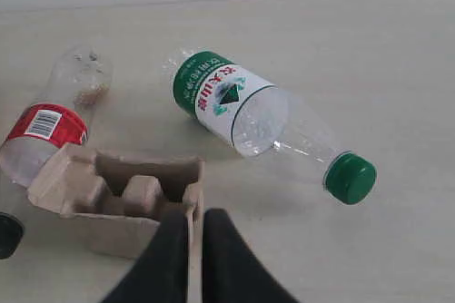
Prompt: Which way is the green-label bottle at (x=257, y=117), left or right of the gripper jaws?
Response: Confirmed: right.

Prompt: What's the along-axis gap between the gripper tips and the red-label bottle at (x=39, y=154)?
Response: Around 0.223 meters forward.

Prompt: How far in the gripper's pointing direction does the green-label bottle at (x=257, y=117) lie beyond the fingertips?
Response: I'd say 0.241 meters.

Prompt: Estimate how far the red-label bottle at (x=39, y=154) sits to the left or right of the gripper tips.
Response: Approximately 0.121 meters to the left.

